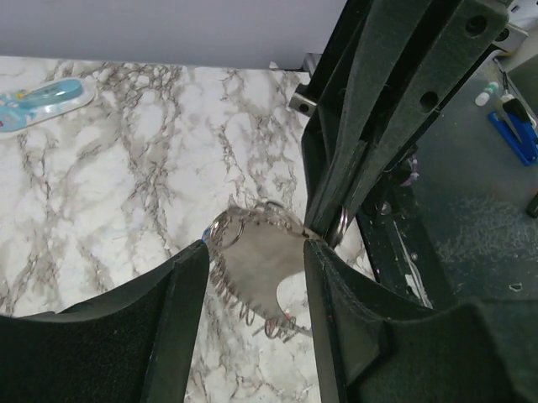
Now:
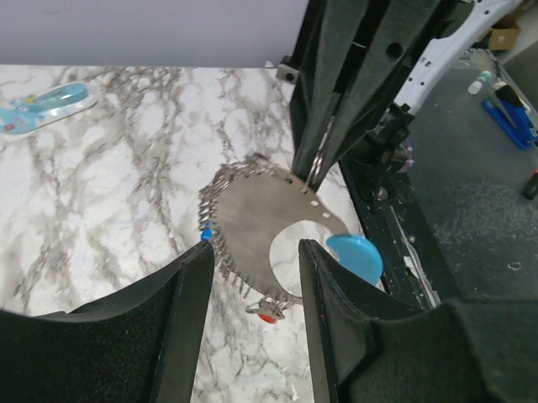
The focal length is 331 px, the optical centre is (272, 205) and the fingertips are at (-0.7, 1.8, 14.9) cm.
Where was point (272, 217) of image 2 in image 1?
[282, 262]
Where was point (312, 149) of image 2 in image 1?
[332, 202]
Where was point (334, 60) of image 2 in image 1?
[363, 105]
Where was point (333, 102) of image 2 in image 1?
[359, 152]
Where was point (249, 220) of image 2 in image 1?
[256, 260]
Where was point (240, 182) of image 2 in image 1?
[251, 228]
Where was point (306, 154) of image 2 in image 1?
[325, 209]
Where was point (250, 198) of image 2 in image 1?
[260, 243]
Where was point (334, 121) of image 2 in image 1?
[359, 172]
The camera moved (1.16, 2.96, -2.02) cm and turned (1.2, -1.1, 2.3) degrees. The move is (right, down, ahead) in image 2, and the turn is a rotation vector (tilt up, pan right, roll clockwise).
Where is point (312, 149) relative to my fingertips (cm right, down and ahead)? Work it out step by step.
Same point in image 1: (332, 202)
Lens distortion: small
With the camera's turn undone = (332, 202) rotated by (-1.2, 1.1, -2.3) degrees = (339, 206)
Shift in y = 206 - 149 = 57 px
Pixels from centre = 206 - 205 = 1 px
Depth = (focal length * move down - pixels from centre * move ahead) / shift = (331 * 2.96 - 1 * (-2.02)) / 57 = (979.76 - (-2.02)) / 57 = 981.78 / 57 = 17.2 cm
Right of the camera = (x - centre x) * depth / focal length = (312 - 272) * 17.2 / 331 = 2.1 cm
Down from the camera = (y - centre y) * depth / focal length = (149 - 205) * 17.2 / 331 = -2.9 cm
From the fingertips = (right, down, depth) - fingertips = (2.1, -2.9, 17.2) - (-0.7, 1.8, 14.9) = (2.8, -4.7, 2.3) cm
Is that point where the fingertips would close? no
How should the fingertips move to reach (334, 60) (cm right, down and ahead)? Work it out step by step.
Same point in image 1: (363, 105)
Lens distortion: small
With the camera's turn undone = (363, 105) rotated by (-1.2, 1.1, -2.3) degrees = (365, 108)
Shift in y = 108 - 60 = 48 px
Pixels from centre = 108 - 205 = -97 px
Depth = (focal length * move down - pixels from centre * move ahead) / shift = (331 * 2.96 - (-97) * (-2.02)) / 48 = (979.76 - 195.94) / 48 = 783.82 / 48 = 16.3 cm
Right of the camera = (x - centre x) * depth / focal length = (334 - 272) * 16.3 / 331 = 3.1 cm
Down from the camera = (y - centre y) * depth / focal length = (60 - 205) * 16.3 / 331 = -7.1 cm
From the fingertips = (right, down, depth) - fingertips = (3.1, -7.1, 16.3) - (-0.7, 1.8, 14.9) = (3.8, -8.9, 1.4) cm
Is that point where the fingertips would close? no
